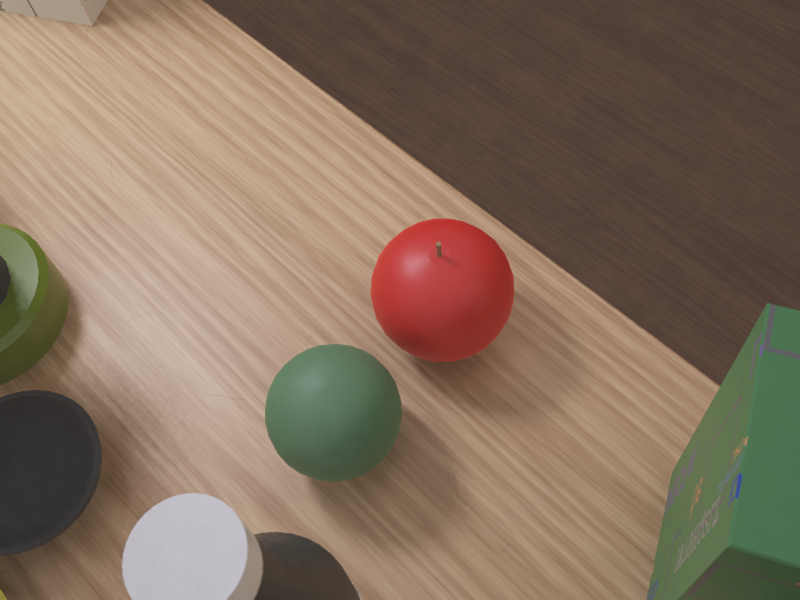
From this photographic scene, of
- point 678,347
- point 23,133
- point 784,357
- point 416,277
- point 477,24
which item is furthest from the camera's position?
point 477,24

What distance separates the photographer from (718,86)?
1.35 m

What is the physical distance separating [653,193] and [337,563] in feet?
3.50

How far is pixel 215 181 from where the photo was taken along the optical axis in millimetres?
559

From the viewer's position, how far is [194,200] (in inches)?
21.79

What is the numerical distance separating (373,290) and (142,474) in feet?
0.51

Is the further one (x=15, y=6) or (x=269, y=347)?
(x=15, y=6)

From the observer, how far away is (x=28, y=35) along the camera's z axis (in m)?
0.64

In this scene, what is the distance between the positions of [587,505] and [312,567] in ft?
0.66

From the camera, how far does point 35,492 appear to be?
46.6cm

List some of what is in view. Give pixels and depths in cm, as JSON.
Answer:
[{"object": "ball", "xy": [333, 412], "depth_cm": 40.9}]

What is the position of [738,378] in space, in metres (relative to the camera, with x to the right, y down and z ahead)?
(0.118, 0.027, 0.316)

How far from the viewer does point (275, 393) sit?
424mm

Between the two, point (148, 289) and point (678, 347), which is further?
point (678, 347)

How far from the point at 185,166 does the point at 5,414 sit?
18.6 cm

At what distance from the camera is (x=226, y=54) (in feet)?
2.00

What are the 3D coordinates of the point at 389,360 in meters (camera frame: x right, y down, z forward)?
(-0.006, 0.033, 0.490)

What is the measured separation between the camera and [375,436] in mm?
418
